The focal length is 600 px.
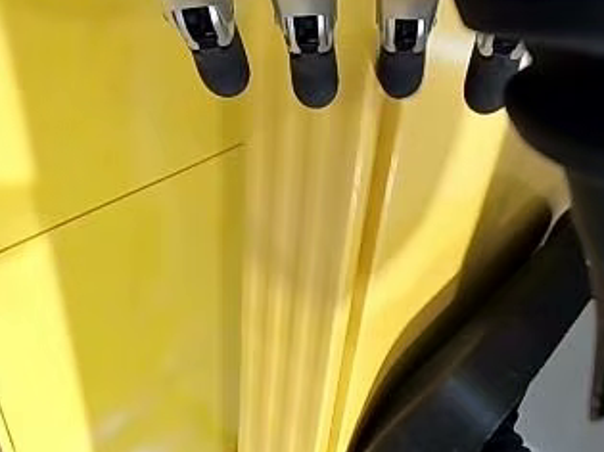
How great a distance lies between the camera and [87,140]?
557 millimetres

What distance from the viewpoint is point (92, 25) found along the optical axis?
0.513 metres

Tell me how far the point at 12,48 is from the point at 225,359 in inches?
22.67

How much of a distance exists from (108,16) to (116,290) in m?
0.294

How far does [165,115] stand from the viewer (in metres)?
0.616

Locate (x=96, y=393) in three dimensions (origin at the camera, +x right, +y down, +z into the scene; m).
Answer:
(-0.235, 0.194, 0.716)

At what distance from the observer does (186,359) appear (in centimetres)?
84.1

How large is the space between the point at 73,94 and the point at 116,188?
4.36 inches

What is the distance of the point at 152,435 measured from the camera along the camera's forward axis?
848 mm

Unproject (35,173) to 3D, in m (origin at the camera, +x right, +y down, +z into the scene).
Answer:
(-0.226, -0.045, 0.531)

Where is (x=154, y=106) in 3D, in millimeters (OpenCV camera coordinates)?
(-143, -117, 598)

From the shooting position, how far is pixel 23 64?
483 mm

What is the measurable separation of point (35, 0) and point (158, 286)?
1.164ft

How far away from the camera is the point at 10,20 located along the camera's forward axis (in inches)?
18.17

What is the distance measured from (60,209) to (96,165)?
52mm

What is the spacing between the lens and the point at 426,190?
208 millimetres

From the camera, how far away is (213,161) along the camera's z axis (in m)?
0.713

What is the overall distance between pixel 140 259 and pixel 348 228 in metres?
0.527
